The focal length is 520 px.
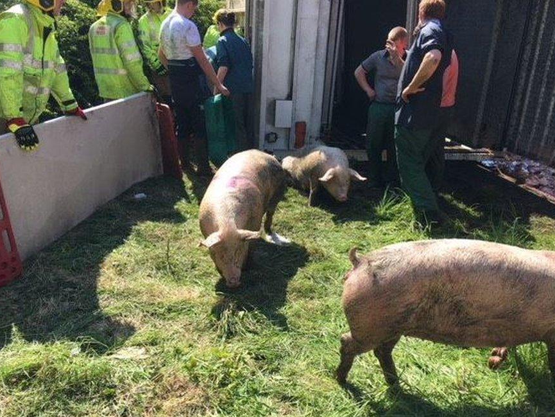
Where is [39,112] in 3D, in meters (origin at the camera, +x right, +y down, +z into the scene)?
(-2.38, -0.96, 5.22)

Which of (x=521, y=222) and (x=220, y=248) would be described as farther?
(x=521, y=222)

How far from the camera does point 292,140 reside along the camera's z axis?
7589 millimetres

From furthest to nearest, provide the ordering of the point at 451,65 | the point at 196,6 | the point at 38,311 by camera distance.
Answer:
1. the point at 196,6
2. the point at 451,65
3. the point at 38,311

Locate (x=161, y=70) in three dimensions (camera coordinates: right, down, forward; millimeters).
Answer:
(-1752, -2081, 7855)

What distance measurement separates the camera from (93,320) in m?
4.03

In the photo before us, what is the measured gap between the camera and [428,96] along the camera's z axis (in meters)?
5.57

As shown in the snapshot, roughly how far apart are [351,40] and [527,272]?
27.9ft

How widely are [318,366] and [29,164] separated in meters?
3.26

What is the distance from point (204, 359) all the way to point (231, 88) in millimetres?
4658

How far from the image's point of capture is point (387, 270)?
114 inches

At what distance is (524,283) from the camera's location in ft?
9.49

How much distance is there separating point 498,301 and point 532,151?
610cm

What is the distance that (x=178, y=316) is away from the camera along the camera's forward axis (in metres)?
4.13

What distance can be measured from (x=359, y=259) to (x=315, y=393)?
960mm

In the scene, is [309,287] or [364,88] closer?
[309,287]

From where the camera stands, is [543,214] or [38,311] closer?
[38,311]

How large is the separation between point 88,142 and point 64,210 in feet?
2.75

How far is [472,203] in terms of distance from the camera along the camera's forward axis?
6.81 m

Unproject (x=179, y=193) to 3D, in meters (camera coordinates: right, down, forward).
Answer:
(-1.29, -0.19, 6.82)

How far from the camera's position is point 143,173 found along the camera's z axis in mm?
7148

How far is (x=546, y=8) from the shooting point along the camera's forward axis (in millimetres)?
7629

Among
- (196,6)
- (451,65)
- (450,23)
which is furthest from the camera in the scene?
(450,23)
